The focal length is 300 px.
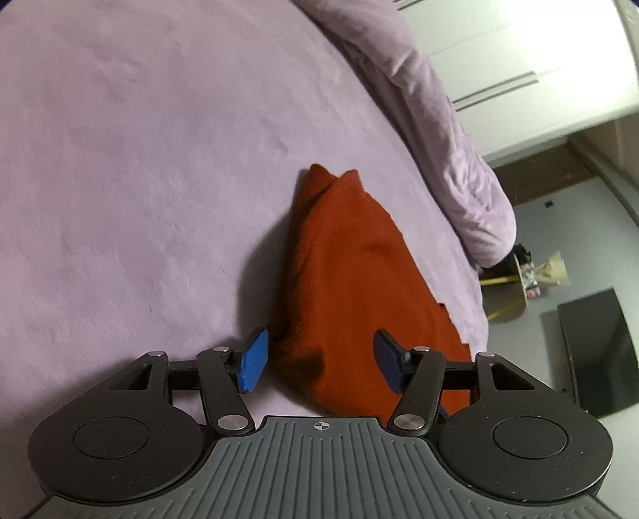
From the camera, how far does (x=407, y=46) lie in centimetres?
53.2

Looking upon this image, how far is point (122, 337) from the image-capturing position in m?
0.104

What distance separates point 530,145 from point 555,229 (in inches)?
41.76

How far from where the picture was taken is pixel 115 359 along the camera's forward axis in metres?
0.098

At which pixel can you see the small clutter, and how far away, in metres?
(535, 275), 1.861 metres

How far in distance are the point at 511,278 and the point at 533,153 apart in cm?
233.8

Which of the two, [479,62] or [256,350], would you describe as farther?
[479,62]

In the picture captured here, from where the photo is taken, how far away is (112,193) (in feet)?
0.388

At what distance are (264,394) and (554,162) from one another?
13.577 ft

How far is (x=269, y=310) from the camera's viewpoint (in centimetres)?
18.5

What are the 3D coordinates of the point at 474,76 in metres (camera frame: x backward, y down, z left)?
(-1.507, -1.241, -1.011)

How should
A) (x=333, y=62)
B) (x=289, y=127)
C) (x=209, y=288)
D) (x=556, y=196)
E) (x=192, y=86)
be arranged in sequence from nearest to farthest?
(x=209, y=288) < (x=192, y=86) < (x=289, y=127) < (x=333, y=62) < (x=556, y=196)

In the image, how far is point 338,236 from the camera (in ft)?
0.830

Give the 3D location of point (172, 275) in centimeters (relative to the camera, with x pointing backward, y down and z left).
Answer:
(-13.7, 0.5, 7.4)

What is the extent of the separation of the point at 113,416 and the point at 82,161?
0.398 feet

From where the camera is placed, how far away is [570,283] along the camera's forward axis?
72.34 inches

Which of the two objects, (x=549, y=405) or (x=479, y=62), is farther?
(x=479, y=62)

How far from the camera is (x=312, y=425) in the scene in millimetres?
61
